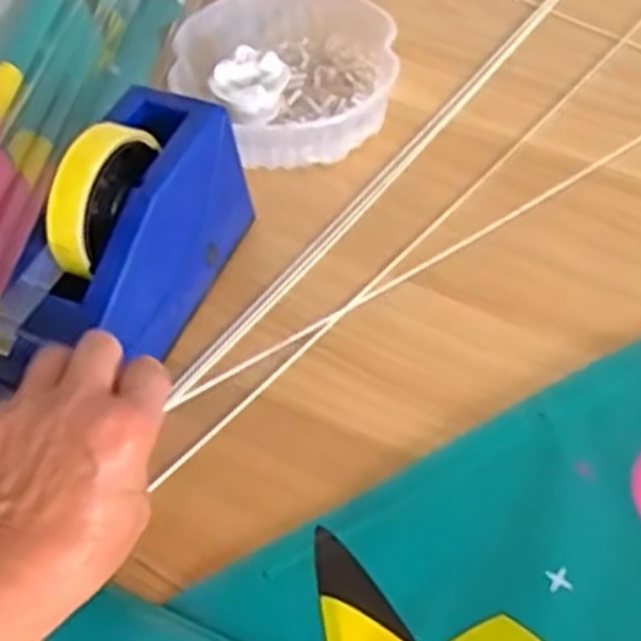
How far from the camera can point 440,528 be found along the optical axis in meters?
0.463

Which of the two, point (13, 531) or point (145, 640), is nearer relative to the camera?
point (13, 531)

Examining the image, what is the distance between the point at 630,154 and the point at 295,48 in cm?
26.2

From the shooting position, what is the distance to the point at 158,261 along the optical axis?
52.1 cm

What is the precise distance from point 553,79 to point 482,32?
8.3cm

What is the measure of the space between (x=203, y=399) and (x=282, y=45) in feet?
1.045

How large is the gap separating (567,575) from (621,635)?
0.121 feet

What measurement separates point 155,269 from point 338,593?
201 millimetres

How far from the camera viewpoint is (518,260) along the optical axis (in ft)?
1.832

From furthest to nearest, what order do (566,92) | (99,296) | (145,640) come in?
(566,92) → (99,296) → (145,640)

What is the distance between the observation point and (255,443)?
1.676 ft

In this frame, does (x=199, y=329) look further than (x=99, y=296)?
Yes

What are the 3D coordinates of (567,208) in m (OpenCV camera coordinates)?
(0.154, -0.070, 0.581)

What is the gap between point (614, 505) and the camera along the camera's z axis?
0.466 m

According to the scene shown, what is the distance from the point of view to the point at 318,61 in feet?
2.293

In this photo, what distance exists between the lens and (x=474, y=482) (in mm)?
475

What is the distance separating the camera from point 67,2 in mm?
678

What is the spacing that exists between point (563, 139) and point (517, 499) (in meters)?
0.287

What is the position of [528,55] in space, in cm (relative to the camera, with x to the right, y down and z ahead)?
(15.6, -19.8, 70.1)

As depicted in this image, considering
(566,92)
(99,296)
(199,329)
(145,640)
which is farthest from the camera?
(566,92)

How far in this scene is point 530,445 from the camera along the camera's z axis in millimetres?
486

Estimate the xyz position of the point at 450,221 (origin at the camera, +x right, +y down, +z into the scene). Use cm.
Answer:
(8.4, -6.4, 60.2)
